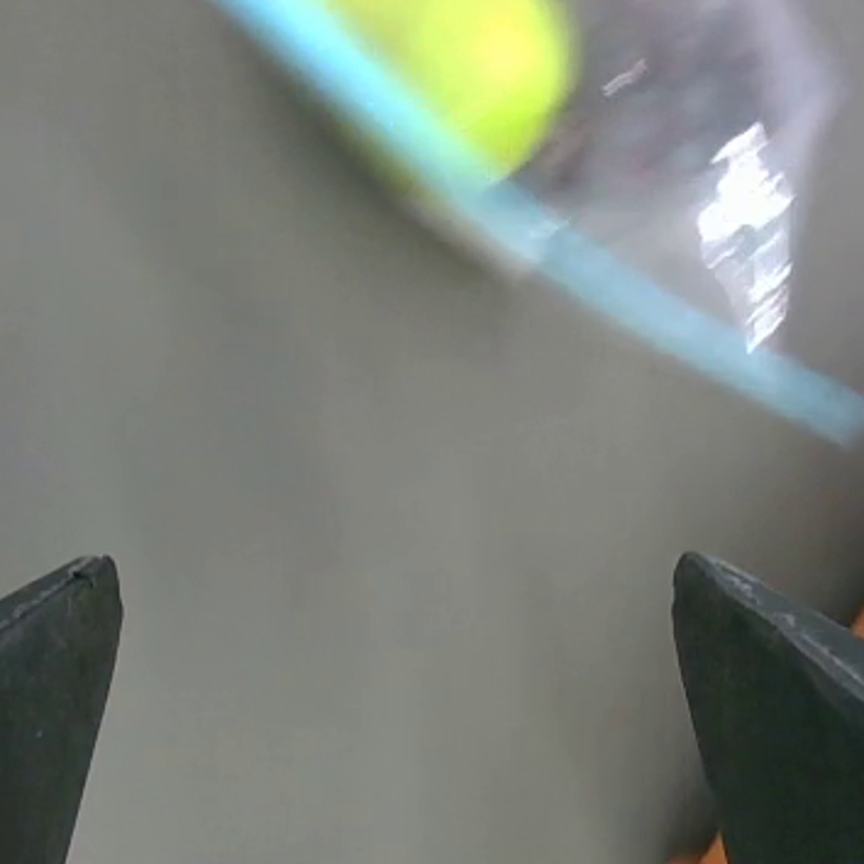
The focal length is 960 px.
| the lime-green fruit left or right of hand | right |
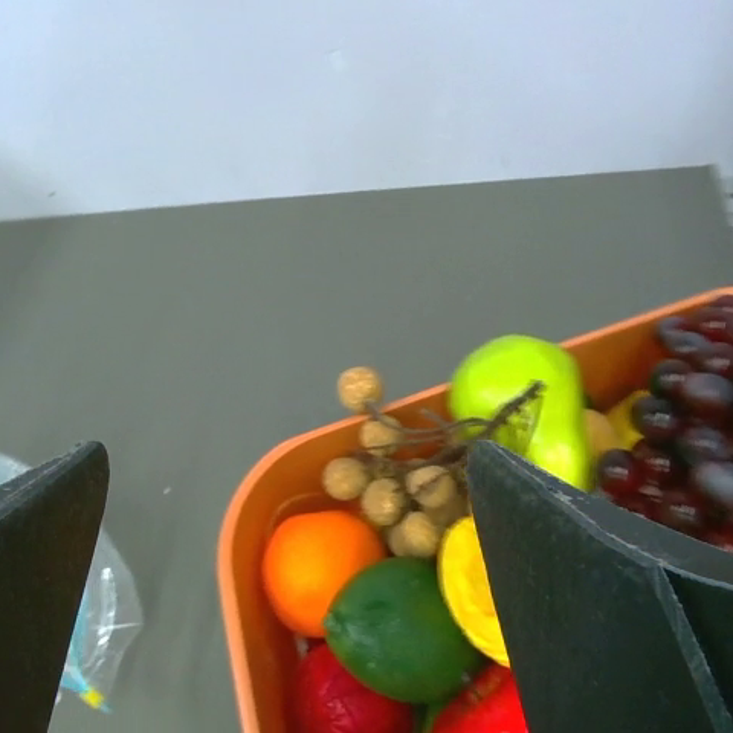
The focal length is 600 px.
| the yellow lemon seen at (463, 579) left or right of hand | right |
